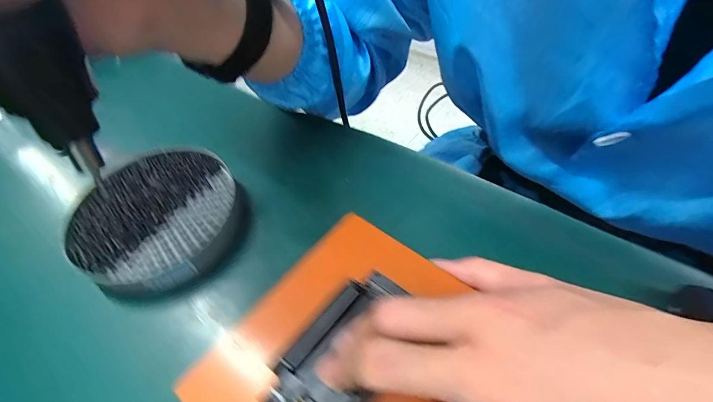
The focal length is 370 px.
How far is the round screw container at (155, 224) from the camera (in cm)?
26.5
